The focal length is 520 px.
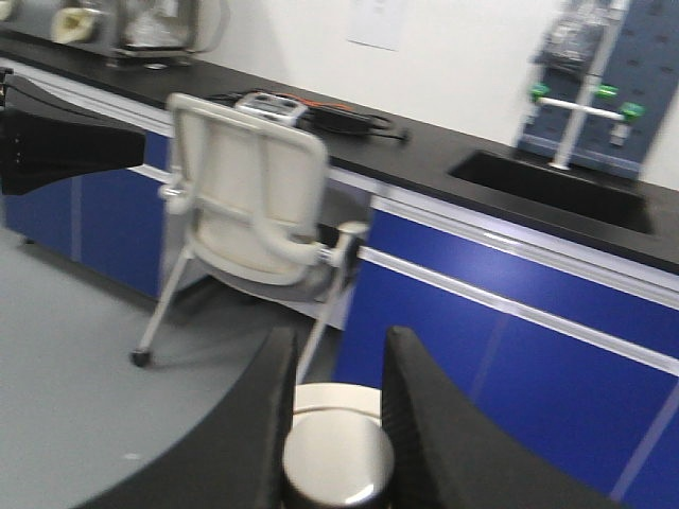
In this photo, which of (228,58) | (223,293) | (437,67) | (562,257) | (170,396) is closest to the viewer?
(562,257)

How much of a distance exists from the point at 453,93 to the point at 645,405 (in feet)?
3.734

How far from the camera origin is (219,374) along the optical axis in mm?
1616

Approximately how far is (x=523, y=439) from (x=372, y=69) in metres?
1.331

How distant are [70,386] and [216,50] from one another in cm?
142.6

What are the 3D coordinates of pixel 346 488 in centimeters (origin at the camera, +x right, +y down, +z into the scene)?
(0.1, 3.9, 8.3)

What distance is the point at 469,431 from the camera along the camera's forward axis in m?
0.080

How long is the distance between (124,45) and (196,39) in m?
0.436

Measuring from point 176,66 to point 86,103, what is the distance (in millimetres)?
467

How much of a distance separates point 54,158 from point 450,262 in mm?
1069

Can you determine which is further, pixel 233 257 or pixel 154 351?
pixel 154 351

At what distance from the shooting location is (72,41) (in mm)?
1741

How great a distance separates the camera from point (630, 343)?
113.8cm

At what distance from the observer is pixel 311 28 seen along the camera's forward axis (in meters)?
1.995

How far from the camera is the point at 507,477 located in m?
0.069

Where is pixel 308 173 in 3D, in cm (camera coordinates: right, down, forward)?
(-6.3, -14.1, 114.9)

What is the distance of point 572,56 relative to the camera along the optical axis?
61.13 inches

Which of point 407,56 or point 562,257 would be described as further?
point 407,56

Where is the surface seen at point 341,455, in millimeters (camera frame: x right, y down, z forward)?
(1, 37, 88)

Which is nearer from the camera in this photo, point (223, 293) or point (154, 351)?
point (154, 351)

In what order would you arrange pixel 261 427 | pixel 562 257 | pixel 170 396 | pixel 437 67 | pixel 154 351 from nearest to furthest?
pixel 261 427 < pixel 562 257 < pixel 170 396 < pixel 154 351 < pixel 437 67

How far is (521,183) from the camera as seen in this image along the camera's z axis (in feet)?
5.175

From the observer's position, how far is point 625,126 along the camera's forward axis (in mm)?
1371
